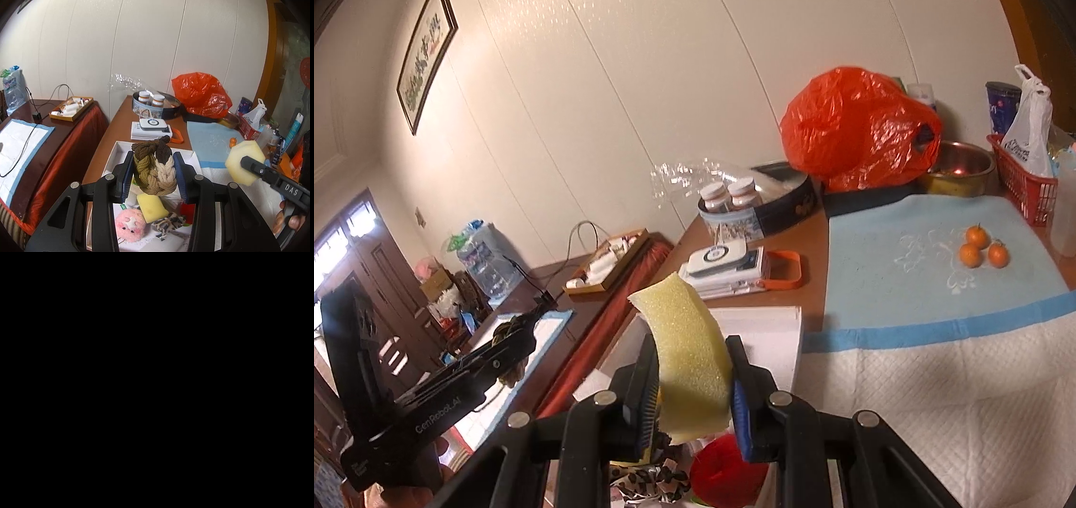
From this vantage point, how far off is pixel (188, 222) in centimeters? Use a full sentence. In camera coordinates, pixel (188, 222) has a depth of 18.2 cm.
Out of pixel (207, 146) and the white box located at (120, 153), which one is the farther away? Use a full sentence. Looking at pixel (207, 146) and the white box located at (120, 153), the one further back is pixel (207, 146).
Kindly provide the distance between pixel (133, 96) and the white box located at (120, 153). Use centimeters. Use a full sentence. Measured point to point, pixel (133, 96) and the white box located at (120, 153) are 33.6 cm apart.
